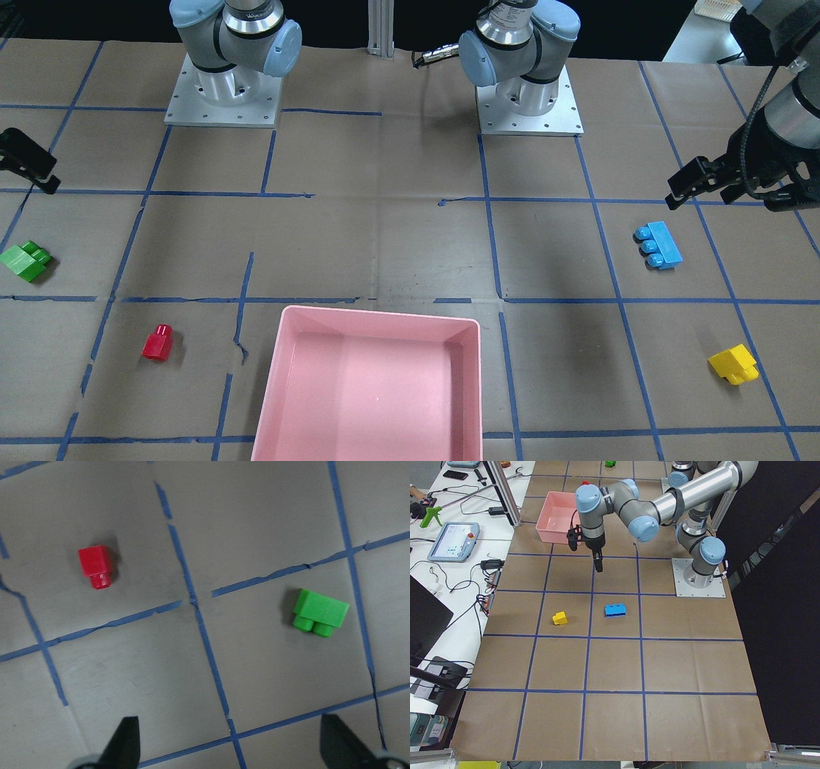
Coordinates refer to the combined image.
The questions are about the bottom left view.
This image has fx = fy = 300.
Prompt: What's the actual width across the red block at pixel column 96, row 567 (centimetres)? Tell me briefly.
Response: The physical width of the red block at pixel column 96, row 567 comes out to 4.0cm.

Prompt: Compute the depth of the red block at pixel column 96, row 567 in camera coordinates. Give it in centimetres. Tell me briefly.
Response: The red block at pixel column 96, row 567 has a depth from the camera of 40.0cm.

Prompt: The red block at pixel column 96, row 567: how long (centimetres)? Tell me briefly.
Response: The longest measurement of the red block at pixel column 96, row 567 is around 5.7cm.

